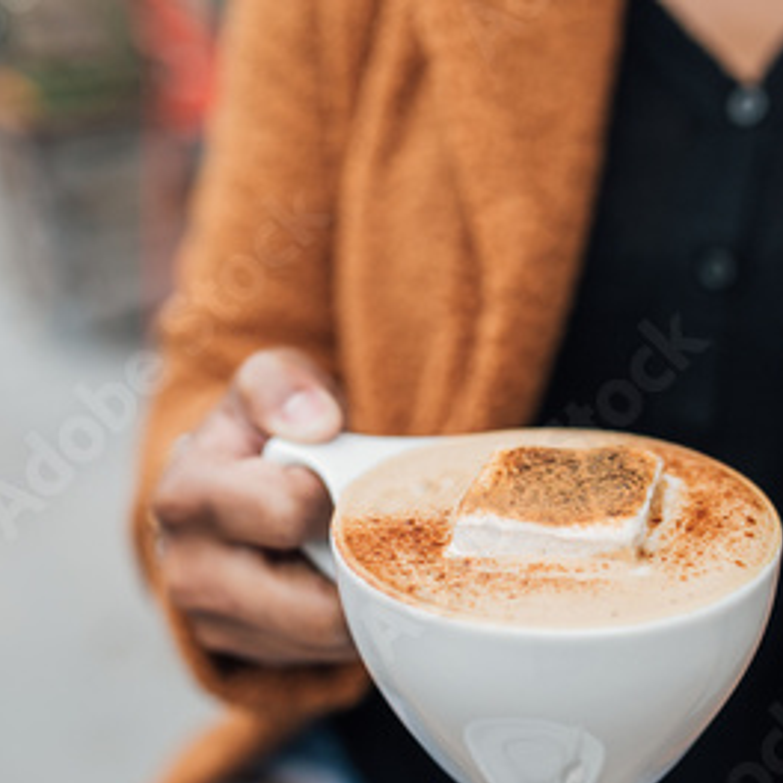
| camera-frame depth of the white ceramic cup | 341 mm |
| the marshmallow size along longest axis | 51 mm |
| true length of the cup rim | 99 mm |
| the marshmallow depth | 369 mm |
